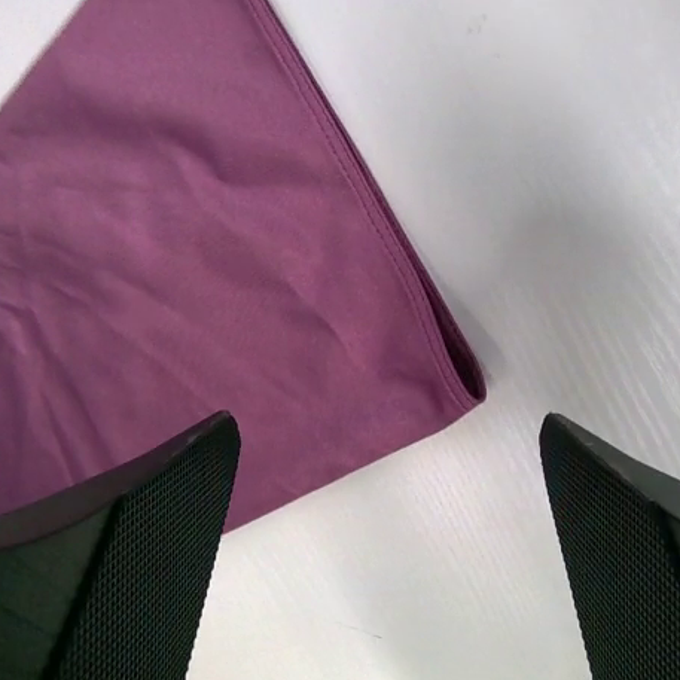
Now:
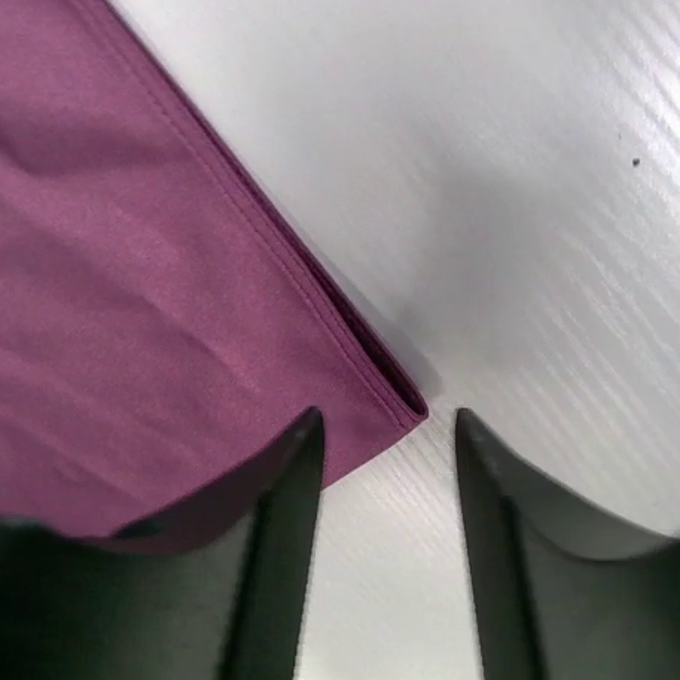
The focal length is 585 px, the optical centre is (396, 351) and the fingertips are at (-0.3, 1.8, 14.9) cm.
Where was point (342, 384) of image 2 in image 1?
[423, 368]
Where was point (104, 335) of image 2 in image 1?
[254, 310]
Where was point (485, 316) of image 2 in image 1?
[553, 334]
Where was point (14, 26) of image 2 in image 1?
[236, 77]
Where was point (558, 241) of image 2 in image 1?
[621, 291]
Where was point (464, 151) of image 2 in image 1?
[556, 204]
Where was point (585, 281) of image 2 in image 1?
[637, 325]
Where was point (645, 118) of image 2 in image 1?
out of view
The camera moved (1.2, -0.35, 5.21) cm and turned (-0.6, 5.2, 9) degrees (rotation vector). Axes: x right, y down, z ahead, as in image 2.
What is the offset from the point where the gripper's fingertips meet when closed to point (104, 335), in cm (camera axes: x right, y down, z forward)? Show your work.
In image 1: (254, 310)
Lens distortion: small
With the camera's turn undone = (254, 310) rotated by (0.6, -5.2, -9) degrees = (191, 330)
Parallax in x = 191 - 104 = 87 px
Pixels from centre = 191 - 396 = -205 px
Depth = (focal length * move right - pixels from centre * move ahead) / parallax = (585 * 1.2 - (-205) * 5.21) / 87 = (702 - (-1068.05)) / 87 = 1770.05 / 87 = 20.3 cm
Right of the camera = (x - centre x) * depth / focal length = (104 - 396) * 20.3 / 585 = -10.1 cm
Down from the camera = (y - centre y) * depth / focal length = (335 - 351) * 20.3 / 585 = -0.6 cm
From the fingertips = (right, down, depth) - fingertips = (-10.1, -0.6, 20.3) - (-0.3, 1.8, 14.9) = (-9.8, -2.4, 5.4) cm
Between the fingers? no
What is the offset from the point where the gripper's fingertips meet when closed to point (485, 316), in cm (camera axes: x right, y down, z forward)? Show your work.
In image 1: (553, 334)
Lens distortion: small
With the camera's turn undone = (553, 334) rotated by (0.6, -5.2, -9) degrees = (493, 308)
Parallax in x = 493 - 485 = 8 px, too small to triangulate
Depth ~ 16.0 cm
Right of the camera = (x - centre x) * depth / focal length = (485 - 396) * 16.0 / 585 = 2.4 cm
Down from the camera = (y - centre y) * depth / focal length = (316 - 351) * 16.0 / 585 = -1.0 cm
From the fingertips = (right, down, depth) - fingertips = (2.4, -1.0, 16.0) - (-0.3, 1.8, 14.9) = (2.7, -2.8, 1.1) cm
Between the fingers? no
